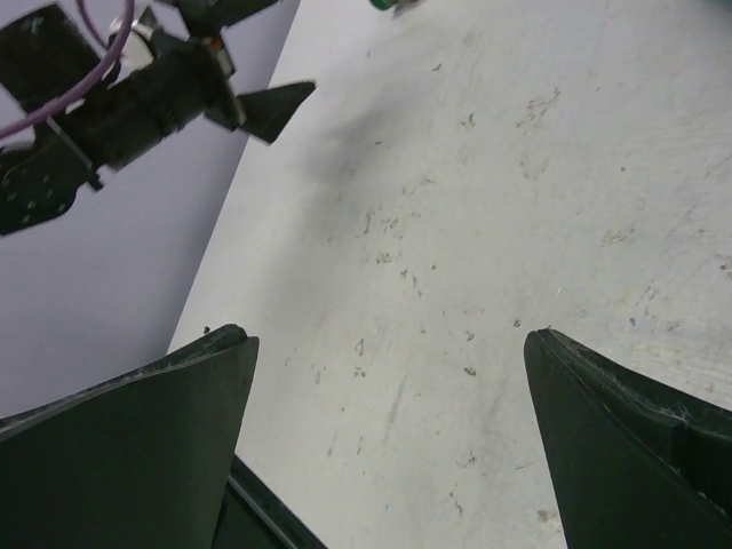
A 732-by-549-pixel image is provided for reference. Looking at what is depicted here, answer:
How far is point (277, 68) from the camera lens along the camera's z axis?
0.84 metres

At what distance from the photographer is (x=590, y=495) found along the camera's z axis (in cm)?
9.8

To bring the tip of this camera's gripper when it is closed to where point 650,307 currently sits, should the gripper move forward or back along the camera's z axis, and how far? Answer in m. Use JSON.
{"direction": "forward", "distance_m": 0.093}

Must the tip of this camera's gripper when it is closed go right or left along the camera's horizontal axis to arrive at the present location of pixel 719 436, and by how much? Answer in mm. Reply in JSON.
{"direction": "right", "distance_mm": 41}

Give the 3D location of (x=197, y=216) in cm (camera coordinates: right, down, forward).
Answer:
(-27.7, -9.5, 83.7)

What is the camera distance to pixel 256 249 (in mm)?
653

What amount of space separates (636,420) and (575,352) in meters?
0.03

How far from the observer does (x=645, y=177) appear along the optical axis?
0.27 metres

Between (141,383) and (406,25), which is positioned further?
(406,25)

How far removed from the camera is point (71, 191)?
0.40 metres

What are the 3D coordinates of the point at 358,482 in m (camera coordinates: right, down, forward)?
(-0.005, 0.153, 0.367)

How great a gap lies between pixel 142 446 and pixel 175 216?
2.581 ft

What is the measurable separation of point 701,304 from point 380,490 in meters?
0.24

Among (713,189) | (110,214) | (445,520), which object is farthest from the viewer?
(110,214)

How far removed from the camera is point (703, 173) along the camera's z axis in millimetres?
242

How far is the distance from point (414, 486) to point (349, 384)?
111mm

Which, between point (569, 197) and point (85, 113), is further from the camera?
point (85, 113)

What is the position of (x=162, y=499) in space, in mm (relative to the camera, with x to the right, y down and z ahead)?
(-38, 42, 95)

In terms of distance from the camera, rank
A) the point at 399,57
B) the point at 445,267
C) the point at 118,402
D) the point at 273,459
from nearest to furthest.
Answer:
the point at 118,402 → the point at 445,267 → the point at 273,459 → the point at 399,57

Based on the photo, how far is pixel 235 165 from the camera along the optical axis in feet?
2.85

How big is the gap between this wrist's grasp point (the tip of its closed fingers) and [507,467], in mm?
173

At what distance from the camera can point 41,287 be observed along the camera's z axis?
2.374ft

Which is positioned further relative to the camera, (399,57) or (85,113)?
(399,57)

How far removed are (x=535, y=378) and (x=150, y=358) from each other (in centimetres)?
78.8

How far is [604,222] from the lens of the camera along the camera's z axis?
27.8 centimetres

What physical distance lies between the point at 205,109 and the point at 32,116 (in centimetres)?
13.2

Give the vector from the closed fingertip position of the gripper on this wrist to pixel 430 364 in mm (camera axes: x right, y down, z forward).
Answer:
(39, 45, 200)
